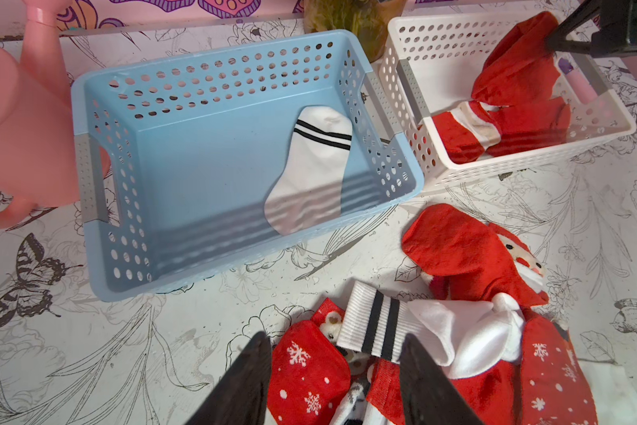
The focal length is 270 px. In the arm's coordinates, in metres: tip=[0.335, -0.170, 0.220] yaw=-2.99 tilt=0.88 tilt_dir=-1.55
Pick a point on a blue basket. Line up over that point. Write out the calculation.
Blue basket: at (216, 53)
Where the gripper would land: (306, 329)
Gap right in the picture: about -0.113 m
Gap up in the picture: about 0.255 m
Picture right, in the arm's axes = (cos(yaw), sin(yaw)) = (cos(-2.99), sin(-2.99)) = (-0.989, -0.151)
Picture up, in the arm's axes = (-sin(yaw), cos(yaw)) = (0.151, -0.989)
Move = gap right * picture right + gap up * picture up = -0.113 * (-0.989, -0.151) + 0.255 * (0.151, -0.989) = (0.150, -0.235) m
Goal = tip + move = (0.335, -0.170) + (0.150, -0.235) = (0.485, -0.405) m
Length of the move = sqrt(0.150^2 + (-0.235)^2) = 0.279 m
Already lined up (within 0.02 m)? 0.279 >= 0.02, so no
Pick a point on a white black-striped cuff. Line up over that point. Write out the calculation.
White black-striped cuff: at (374, 326)
Where the gripper would land: (306, 329)
Gap right in the picture: about 0.065 m
Gap up in the picture: about 0.003 m
Picture right, in the arm's axes = (cos(yaw), sin(yaw)) = (cos(-2.99), sin(-2.99)) = (-0.989, -0.151)
Picture up, in the arm's axes = (-sin(yaw), cos(yaw)) = (0.151, -0.989)
Move = gap right * picture right + gap up * picture up = 0.065 * (-0.989, -0.151) + 0.003 * (0.151, -0.989) = (-0.064, -0.013) m
Goal = tip + move = (0.335, -0.170) + (-0.064, -0.013) = (0.271, -0.183) m
Length of the move = sqrt((-0.064)^2 + (-0.013)^2) = 0.065 m
Already lined up (within 0.02 m)? 0.065 >= 0.02, so no
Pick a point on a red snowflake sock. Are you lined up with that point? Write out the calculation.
Red snowflake sock: at (306, 375)
Where the gripper would land: (306, 329)
Gap right in the picture: about 0.001 m
Gap up in the picture: about -0.036 m
Picture right, in the arm's axes = (cos(yaw), sin(yaw)) = (cos(-2.99), sin(-2.99)) = (-0.989, -0.151)
Picture up, in the arm's axes = (-sin(yaw), cos(yaw)) = (0.151, -0.989)
Move = gap right * picture right + gap up * picture up = 0.001 * (-0.989, -0.151) + (-0.036) * (0.151, -0.989) = (-0.006, 0.035) m
Goal = tip + move = (0.335, -0.170) + (-0.006, 0.035) = (0.329, -0.135) m
Length of the move = sqrt((-0.006)^2 + 0.035^2) = 0.036 m
Lined up (within 0.02 m)? 0.036 >= 0.02, so no
